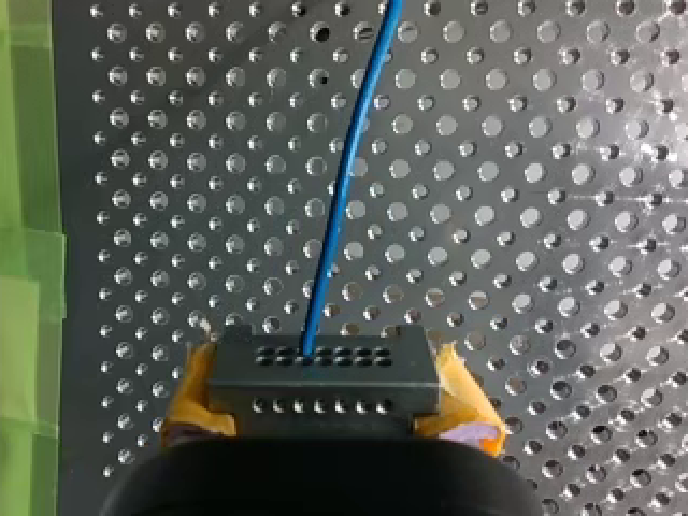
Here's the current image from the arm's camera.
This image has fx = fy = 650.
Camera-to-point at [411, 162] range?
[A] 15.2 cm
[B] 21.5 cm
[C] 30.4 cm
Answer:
C
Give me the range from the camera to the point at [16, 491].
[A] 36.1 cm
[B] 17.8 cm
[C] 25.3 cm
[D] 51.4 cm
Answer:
A
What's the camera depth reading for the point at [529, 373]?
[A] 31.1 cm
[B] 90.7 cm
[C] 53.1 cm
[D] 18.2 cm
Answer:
A
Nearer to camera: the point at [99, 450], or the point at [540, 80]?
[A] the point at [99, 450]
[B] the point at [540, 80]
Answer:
B
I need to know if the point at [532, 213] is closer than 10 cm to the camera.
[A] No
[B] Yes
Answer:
A
